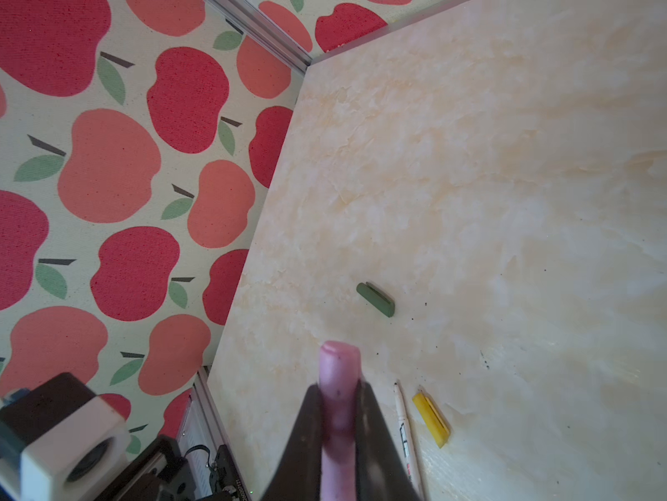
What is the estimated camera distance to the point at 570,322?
0.21 m

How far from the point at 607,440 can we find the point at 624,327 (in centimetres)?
6.9

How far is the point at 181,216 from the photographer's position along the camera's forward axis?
1.939 feet

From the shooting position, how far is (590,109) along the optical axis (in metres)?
0.22

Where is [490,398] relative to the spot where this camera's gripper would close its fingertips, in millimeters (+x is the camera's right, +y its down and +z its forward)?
(129, 68, 138)

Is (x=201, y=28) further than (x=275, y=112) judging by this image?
No

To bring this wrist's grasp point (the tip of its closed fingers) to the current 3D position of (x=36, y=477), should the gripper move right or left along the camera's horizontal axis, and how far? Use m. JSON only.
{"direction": "left", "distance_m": 0.126}

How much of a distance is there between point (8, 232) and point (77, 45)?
0.30 m

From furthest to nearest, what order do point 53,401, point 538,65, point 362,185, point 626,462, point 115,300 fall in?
point 115,300 → point 362,185 → point 538,65 → point 626,462 → point 53,401

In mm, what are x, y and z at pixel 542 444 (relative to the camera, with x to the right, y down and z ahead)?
(152, 131, 206)

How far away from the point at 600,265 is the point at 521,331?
71mm

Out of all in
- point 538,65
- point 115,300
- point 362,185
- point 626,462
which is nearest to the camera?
point 626,462

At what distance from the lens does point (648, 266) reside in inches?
7.14

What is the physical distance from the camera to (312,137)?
53.1 centimetres

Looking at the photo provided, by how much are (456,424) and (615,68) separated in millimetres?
302

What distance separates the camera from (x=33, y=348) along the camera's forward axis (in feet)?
1.66

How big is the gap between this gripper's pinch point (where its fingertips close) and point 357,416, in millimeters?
19

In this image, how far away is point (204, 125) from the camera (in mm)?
576

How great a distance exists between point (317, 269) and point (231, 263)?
1.079 feet

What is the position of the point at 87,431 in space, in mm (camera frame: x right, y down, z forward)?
(-115, 79, 136)

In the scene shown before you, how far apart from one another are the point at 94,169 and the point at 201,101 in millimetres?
226

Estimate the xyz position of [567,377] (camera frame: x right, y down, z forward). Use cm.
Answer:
(16.8, 8.5, 20.1)

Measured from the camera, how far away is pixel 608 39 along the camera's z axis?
0.22 meters

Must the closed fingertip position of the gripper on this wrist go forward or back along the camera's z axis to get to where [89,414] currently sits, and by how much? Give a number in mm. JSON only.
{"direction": "forward", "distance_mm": 45}

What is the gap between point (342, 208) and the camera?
424 millimetres

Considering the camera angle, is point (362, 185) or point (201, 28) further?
point (201, 28)
